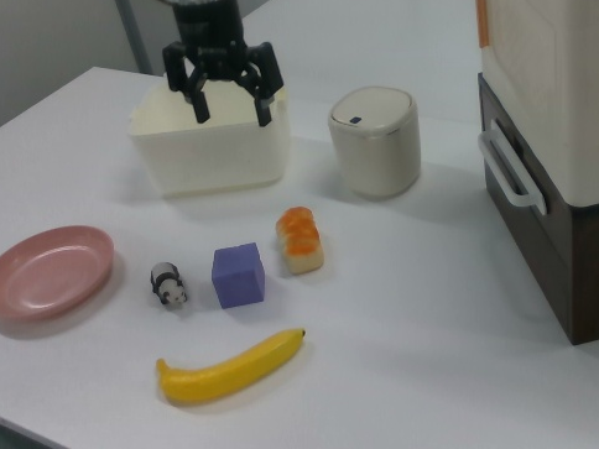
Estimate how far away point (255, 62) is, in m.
0.886
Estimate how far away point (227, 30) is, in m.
0.873
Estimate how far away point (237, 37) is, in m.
0.886
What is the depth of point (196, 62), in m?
0.907
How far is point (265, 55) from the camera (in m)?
0.888
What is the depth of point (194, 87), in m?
0.936
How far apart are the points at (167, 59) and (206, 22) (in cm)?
10.3
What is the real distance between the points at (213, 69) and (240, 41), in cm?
5.3
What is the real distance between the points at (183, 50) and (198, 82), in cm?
4.3
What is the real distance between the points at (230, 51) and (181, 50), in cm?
7.6
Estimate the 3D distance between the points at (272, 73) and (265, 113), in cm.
5.1
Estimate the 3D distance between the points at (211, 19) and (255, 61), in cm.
7.0
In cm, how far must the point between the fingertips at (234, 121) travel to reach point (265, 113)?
5.6
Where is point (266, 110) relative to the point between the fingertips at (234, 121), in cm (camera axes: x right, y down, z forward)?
4.7, -1.2, -3.5
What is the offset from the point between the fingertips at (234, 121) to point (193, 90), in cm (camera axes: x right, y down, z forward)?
-4.8, -3.8, -1.7
